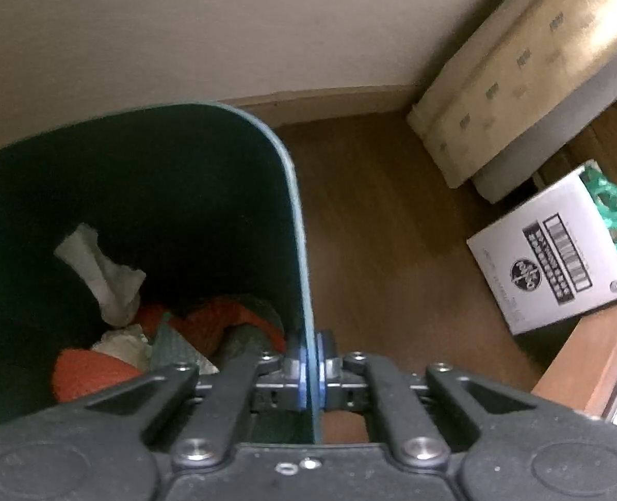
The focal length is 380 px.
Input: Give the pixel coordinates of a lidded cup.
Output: I can't see the lidded cup here.
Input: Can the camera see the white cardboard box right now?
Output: Yes.
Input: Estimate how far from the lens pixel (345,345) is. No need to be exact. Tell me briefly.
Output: Pixel (345,345) sits about 49 centimeters away.
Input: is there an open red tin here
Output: No.
